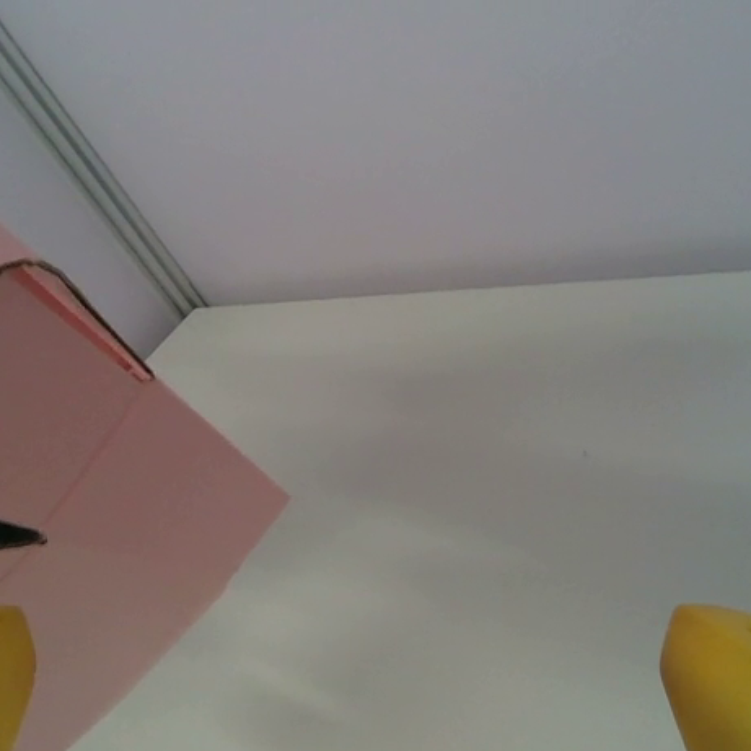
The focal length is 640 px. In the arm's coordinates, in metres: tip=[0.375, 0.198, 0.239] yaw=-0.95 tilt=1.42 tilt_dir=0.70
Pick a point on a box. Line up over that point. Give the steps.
Box: pixel (35, 491)
Spot straight below the gripper: below the image
Error right in the image ≈ -0.089 m
Error up in the image ≈ 0.063 m
Image right, in the arm's axes = (cos(yaw), sin(yaw)) = (cos(-0.95), sin(-0.95)) = (0.582, -0.813)
Image up, in the arm's axes = (-sin(yaw), cos(yaw)) = (0.813, 0.582)
Move = error right × image right + error up × image up = -0.089 × (0.582, -0.813) + 0.063 × (0.813, 0.582) = (-0.001, 0.109) m
Target = tip + move = (0.375, 0.198) + (-0.001, 0.109) = (0.374, 0.307) m
Length of the move = √((-0.001)² + 0.109²) = 0.109 m
Lined up to begin with (within 0.02 m)? 0.109 ≥ 0.02, so no
